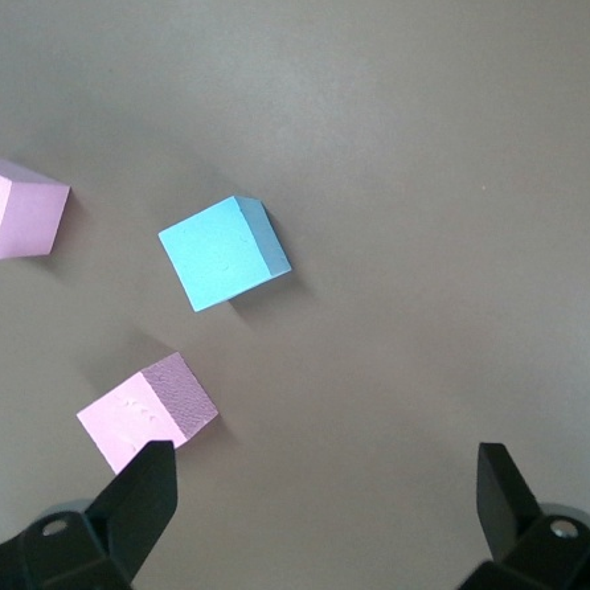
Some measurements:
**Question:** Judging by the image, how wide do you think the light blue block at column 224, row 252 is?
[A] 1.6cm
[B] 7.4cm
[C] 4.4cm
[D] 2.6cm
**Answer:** B

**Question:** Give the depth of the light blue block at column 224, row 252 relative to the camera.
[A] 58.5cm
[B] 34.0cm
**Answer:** B

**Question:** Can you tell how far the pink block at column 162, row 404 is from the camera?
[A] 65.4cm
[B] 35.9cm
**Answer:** B

